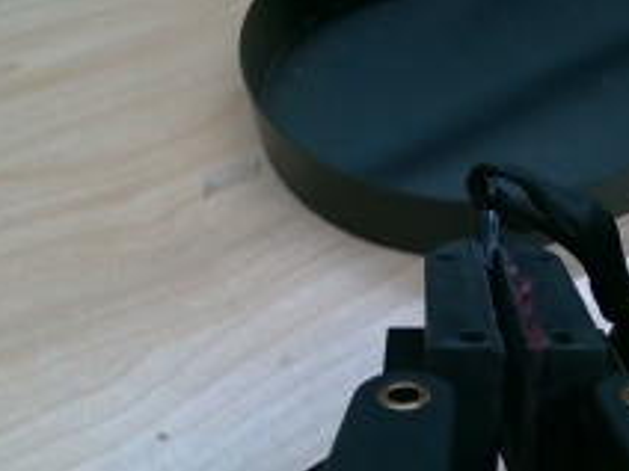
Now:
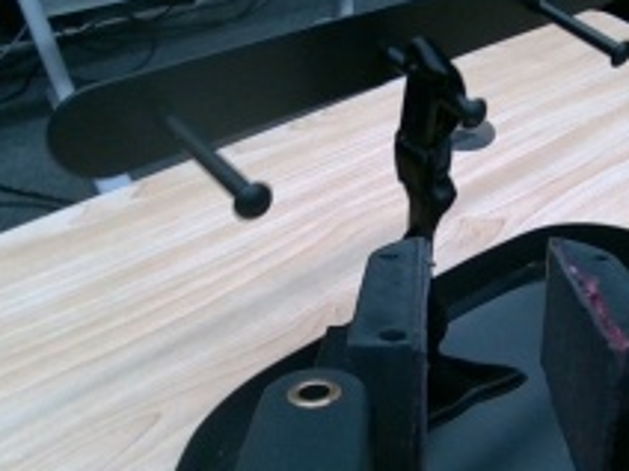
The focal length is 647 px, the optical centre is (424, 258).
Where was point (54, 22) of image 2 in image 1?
out of view
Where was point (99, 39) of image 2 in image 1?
out of view
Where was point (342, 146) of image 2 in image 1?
out of view
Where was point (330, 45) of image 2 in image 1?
out of view
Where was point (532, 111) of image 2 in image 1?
out of view
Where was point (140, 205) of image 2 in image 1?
out of view
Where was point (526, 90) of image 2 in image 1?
out of view
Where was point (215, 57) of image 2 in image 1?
out of view
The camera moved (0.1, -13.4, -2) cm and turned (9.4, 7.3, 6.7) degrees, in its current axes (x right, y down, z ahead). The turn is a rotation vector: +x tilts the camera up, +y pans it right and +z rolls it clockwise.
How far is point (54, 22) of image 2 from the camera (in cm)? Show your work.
In image 1: out of view, so can't triangulate
Depth ~ 175.9 cm
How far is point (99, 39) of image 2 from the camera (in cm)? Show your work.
In image 1: out of view, so can't triangulate
Depth ~ 180.5 cm
